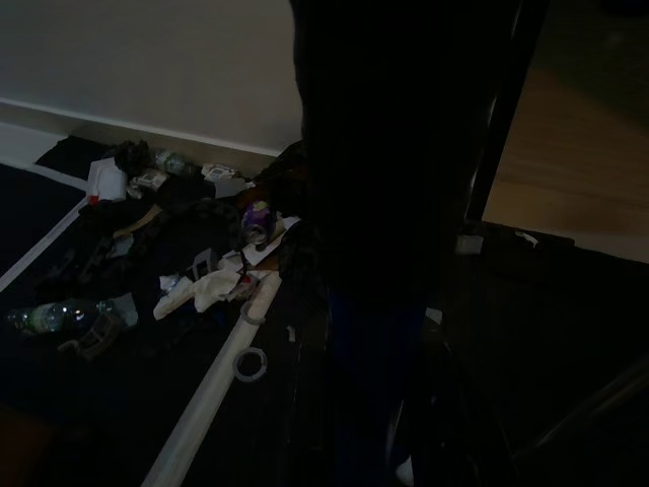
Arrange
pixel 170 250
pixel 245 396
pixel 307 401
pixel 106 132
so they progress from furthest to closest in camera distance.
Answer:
pixel 106 132 → pixel 170 250 → pixel 245 396 → pixel 307 401

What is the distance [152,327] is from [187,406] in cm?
19.1

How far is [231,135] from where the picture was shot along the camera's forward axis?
40.04 inches

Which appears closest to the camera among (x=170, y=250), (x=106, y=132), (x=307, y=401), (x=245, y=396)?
(x=307, y=401)

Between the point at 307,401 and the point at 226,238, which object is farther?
the point at 226,238

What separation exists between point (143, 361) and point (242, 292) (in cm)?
22.6

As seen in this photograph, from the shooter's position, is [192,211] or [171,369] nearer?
[171,369]

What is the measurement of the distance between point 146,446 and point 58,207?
72.2cm

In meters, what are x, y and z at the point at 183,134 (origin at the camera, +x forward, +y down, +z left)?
(1.083, -0.285, 0.378)

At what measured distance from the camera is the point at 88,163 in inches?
47.13

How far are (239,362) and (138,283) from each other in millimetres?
317

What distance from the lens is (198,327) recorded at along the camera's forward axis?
821 millimetres

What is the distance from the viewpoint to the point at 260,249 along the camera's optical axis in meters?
0.89

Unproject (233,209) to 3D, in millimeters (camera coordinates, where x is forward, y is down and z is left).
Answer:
(973, -79, 219)

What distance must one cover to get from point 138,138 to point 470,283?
95.4cm

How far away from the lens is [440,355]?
3.10 inches

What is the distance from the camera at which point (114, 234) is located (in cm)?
99.1

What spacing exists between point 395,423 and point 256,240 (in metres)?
0.82

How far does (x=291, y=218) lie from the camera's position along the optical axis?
92.1cm

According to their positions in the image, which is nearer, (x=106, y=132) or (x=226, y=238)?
(x=226, y=238)

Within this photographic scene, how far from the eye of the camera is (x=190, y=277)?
34.94 inches

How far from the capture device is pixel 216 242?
3.125 feet

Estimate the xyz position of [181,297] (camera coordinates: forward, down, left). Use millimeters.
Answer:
(842, 111, 297)
